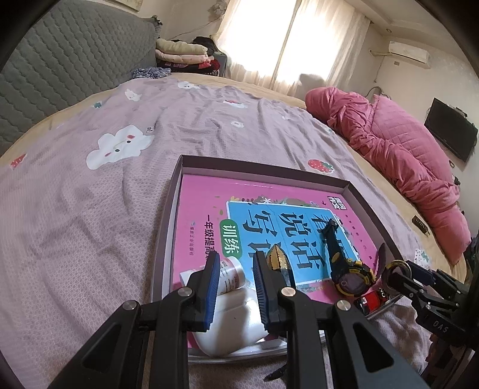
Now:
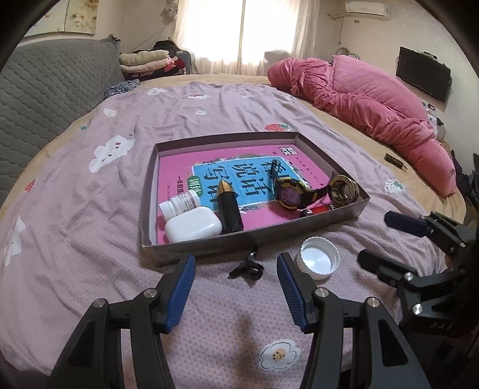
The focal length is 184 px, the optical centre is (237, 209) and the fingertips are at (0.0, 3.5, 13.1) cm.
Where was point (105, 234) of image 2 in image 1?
[88, 281]
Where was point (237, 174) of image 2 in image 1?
[286, 231]
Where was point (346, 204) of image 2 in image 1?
[397, 293]
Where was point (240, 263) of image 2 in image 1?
[282, 366]
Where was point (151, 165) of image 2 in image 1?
[172, 187]
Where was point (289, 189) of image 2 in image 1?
[357, 276]
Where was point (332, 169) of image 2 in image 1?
[382, 240]
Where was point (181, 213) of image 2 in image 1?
[217, 296]
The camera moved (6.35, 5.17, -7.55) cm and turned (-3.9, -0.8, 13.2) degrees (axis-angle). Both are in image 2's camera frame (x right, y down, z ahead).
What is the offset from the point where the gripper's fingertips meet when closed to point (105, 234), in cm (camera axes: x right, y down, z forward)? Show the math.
Same point in image 1: (88, 281)
Lens distortion: too large to triangulate
Depth by eye: about 19.2 cm
Right of the camera: about -17.2 cm
Down from the camera: about 3.3 cm
Offset = (right, down, depth) - fingertips = (-17.2, 3.3, 19.2) - (0.0, 3.5, 13.1) = (-17.2, -0.2, 6.1) cm
Would closing now pinch that exact spot? no
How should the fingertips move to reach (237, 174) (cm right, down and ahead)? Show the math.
Same point in image 1: (286, 231)
Lens distortion: small
With the camera's turn undone = (286, 231) rotated by (3.9, 0.8, -13.2) degrees = (291, 207)
Parallax in x = 291 - 237 = 54 px
Pixels from centre = 291 - 237 = 54 px
Depth = (focal length * move right - pixels from centre * move ahead) / parallax = (184 * 6.35 - 54 * (-7.55)) / 54 = (1168.4 - (-407.7)) / 54 = 1576.1 / 54 = 29.2 cm
Right of the camera = (x - centre x) * depth / focal length = (237 - 237) * 29.2 / 184 = 0.0 cm
Down from the camera = (y - centre y) * depth / focal length = (174 - 209) * 29.2 / 184 = -5.6 cm
Offset = (right, down, depth) - fingertips = (0.0, -5.6, 29.2) - (0.0, 3.5, 13.1) = (0.0, -9.1, 16.1) cm
Would closing now pinch that exact spot? no
